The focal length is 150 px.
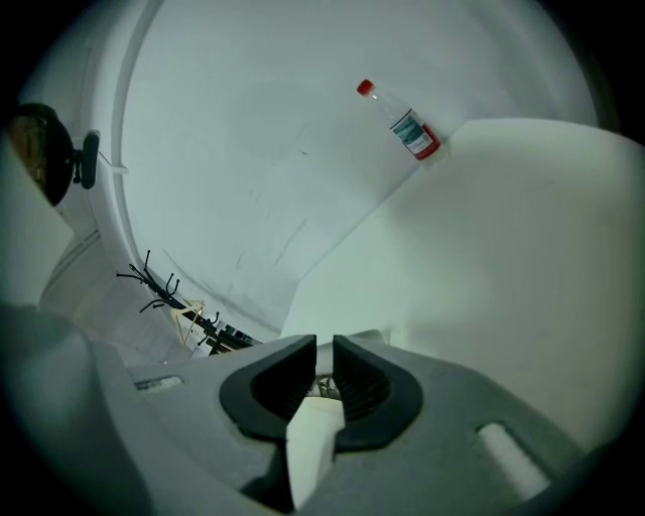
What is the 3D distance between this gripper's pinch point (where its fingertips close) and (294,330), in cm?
36.5

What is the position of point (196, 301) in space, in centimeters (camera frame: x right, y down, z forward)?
(-71.9, 25.0, 70.7)

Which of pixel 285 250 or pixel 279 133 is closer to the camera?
pixel 279 133

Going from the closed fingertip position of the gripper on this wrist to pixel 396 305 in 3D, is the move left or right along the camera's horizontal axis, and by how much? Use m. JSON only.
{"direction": "right", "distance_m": 0.111}

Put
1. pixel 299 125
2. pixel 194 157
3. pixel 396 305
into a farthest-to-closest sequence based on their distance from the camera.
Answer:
1. pixel 194 157
2. pixel 299 125
3. pixel 396 305

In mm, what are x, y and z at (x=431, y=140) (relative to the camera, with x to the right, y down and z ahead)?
(212, -227, 212)

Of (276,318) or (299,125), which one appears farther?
(276,318)

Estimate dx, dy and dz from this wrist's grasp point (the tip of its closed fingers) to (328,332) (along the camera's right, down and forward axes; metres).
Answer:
(0.019, 0.100, 0.190)

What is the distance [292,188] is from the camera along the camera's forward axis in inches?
17.32

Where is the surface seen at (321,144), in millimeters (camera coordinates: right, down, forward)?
(0, -301, 350)

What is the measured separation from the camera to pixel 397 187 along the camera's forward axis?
37.7 centimetres

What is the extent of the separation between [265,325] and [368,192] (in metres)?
1.134

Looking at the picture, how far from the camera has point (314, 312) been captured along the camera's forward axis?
392 millimetres

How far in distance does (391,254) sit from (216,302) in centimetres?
132.0

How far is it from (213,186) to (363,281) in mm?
609

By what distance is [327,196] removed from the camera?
1.432 feet

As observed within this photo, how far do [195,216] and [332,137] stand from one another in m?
0.665

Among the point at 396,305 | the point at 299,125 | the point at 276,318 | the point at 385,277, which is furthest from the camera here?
the point at 276,318

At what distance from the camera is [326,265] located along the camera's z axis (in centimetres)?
51.5

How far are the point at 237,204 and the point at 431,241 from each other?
589mm

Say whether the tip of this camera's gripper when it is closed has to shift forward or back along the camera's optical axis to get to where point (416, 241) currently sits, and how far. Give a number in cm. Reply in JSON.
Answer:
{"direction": "forward", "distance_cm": 11.9}

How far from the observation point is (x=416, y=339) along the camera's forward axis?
142mm

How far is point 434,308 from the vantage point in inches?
5.69

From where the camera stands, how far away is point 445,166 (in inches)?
9.29

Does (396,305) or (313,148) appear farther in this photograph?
(313,148)

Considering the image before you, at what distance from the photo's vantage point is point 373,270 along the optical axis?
0.941ft

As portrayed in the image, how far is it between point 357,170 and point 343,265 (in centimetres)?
26.3
